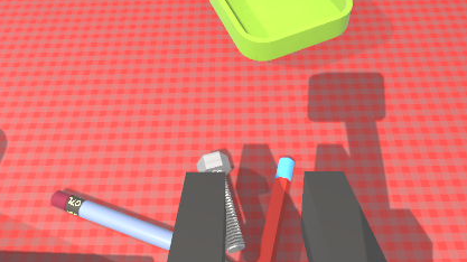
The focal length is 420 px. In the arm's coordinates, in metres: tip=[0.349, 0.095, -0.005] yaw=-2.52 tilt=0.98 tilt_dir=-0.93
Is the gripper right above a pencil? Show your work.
Pencil: pixel (269, 246)
Where the gripper would land if lowered vertically: (260, 255)
Gap right in the image ≈ 0.004 m
Gap up in the image ≈ 0.004 m
Image right, in the arm's axes = (cos(yaw), sin(yaw)) = (cos(-2.52), sin(-2.52)) = (-0.813, -0.582)
Image up, in the arm's axes = (-sin(yaw), cos(yaw)) = (0.582, -0.813)
Move = gap right × image right + gap up × image up = 0.004 × (-0.813, -0.582) + 0.004 × (0.582, -0.813) = (-0.001, -0.006) m
Goal = tip + move = (0.349, 0.095) + (-0.001, -0.006) = (0.348, 0.089) m
Distance to move = √((-0.001)² + (-0.006)²) = 0.006 m
Lined up (within 0.02 m)? 0.006 < 0.02, so yes
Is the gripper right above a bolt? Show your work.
Bolt: pixel (232, 223)
Where the gripper would land if lowered vertically: (260, 255)
Gap right in the image ≈ -0.014 m
Gap up in the image ≈ 0.015 m
Image right, in the arm's axes = (cos(yaw), sin(yaw)) = (cos(-2.52), sin(-2.52)) = (-0.813, -0.582)
Image up, in the arm's axes = (-sin(yaw), cos(yaw)) = (0.582, -0.813)
Move = gap right × image right + gap up × image up = -0.014 × (-0.813, -0.582) + 0.015 × (0.582, -0.813) = (0.020, -0.004) m
Goal = tip + move = (0.349, 0.095) + (0.020, -0.004) = (0.369, 0.091) m
Distance to move = √(0.020² + (-0.004)²) = 0.02040 m
Lined up (within 0.02 m)? 0.02040 ≥ 0.02, so no
